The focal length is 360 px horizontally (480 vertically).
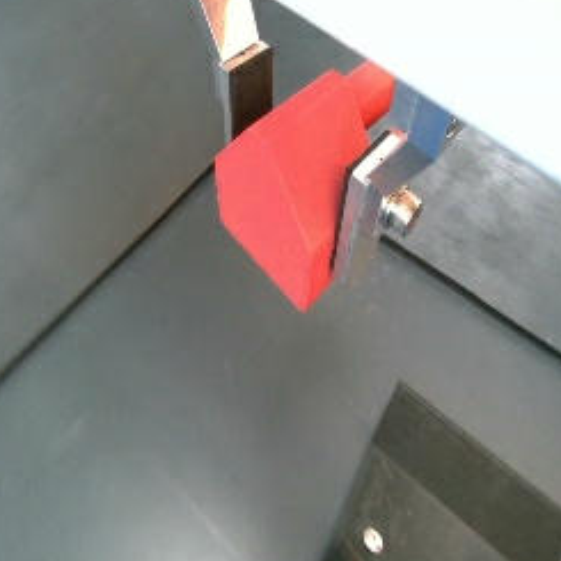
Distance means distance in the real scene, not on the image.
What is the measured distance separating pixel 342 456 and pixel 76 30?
345 mm

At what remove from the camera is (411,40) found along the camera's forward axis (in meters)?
0.070

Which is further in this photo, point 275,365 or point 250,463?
point 275,365

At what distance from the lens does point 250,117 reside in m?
0.150

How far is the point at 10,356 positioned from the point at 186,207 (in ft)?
0.599

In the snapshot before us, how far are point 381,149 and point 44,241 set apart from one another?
28.7cm

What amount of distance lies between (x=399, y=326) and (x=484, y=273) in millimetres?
87

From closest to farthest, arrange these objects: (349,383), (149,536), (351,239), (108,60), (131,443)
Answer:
1. (351,239)
2. (149,536)
3. (131,443)
4. (349,383)
5. (108,60)

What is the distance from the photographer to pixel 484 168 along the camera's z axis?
32.6cm

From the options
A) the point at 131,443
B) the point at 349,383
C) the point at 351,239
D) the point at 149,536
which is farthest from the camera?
the point at 349,383

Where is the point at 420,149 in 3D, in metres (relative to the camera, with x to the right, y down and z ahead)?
(0.040, -0.028, 0.104)

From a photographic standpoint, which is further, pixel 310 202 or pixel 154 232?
pixel 154 232

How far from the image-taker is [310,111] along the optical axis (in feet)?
0.420

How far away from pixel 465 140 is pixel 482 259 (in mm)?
84

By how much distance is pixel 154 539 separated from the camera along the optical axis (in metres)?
0.232

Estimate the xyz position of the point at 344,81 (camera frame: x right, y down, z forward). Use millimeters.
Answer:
(24, -57, 136)

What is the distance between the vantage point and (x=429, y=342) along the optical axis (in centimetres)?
31.5

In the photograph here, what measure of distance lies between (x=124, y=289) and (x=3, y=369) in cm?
10.1

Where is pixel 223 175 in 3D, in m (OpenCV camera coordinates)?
(-0.023, -0.032, 0.145)

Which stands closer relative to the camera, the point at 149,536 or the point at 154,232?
the point at 149,536

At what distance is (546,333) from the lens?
31.2 centimetres

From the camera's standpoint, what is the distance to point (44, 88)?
28.9cm

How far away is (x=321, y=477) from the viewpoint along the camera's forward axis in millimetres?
257
